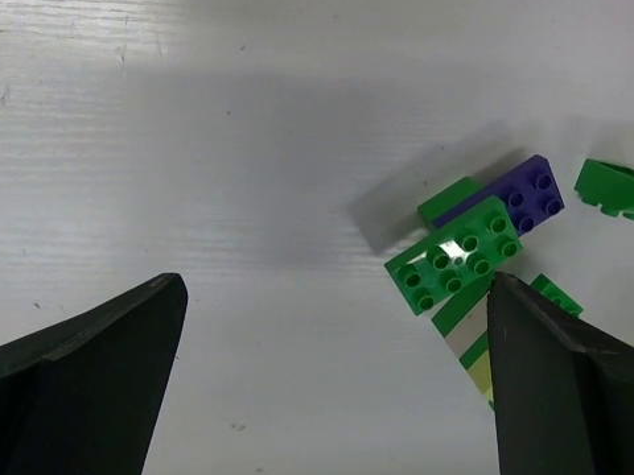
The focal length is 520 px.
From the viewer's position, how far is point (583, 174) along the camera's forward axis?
0.28 meters

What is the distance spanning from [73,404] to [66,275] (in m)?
0.18

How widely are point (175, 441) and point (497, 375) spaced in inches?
9.23

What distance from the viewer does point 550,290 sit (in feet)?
0.83

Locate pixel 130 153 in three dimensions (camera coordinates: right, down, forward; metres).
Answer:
(-0.083, -0.037, 0.234)

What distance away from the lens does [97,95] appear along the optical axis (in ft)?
0.72

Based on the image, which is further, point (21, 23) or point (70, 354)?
point (21, 23)

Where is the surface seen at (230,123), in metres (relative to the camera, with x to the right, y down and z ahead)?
(-0.039, -0.052, 0.237)

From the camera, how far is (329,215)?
26.6cm

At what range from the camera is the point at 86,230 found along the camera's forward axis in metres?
0.24

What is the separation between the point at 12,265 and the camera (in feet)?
0.80

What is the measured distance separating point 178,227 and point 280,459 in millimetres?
171

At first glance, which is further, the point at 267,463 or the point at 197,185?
the point at 267,463

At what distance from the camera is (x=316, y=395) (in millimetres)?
313

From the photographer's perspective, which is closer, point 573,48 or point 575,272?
point 573,48

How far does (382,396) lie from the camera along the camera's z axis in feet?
1.07

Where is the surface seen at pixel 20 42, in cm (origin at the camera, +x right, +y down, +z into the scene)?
(-11.8, -7.7, 20.8)

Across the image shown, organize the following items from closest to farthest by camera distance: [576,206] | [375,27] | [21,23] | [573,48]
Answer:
[21,23] < [375,27] < [573,48] < [576,206]

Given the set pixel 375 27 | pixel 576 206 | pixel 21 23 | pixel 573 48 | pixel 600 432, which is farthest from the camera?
pixel 576 206

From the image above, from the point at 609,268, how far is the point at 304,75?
22.9 cm

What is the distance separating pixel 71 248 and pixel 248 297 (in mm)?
88

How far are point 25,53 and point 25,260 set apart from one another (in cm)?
9.3

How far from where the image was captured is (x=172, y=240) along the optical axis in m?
0.25
